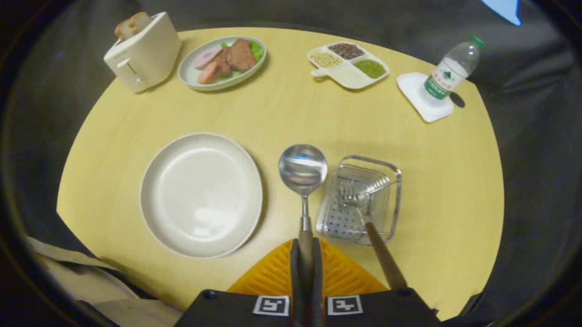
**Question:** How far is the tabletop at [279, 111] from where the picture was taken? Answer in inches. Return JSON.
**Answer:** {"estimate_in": 14.3}

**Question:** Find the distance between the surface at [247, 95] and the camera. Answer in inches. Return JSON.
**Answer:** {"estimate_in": 14.9}

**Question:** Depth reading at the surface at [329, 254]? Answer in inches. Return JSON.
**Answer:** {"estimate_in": 4.6}

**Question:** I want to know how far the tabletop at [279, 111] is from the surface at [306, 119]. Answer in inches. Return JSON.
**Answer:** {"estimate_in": 2.1}

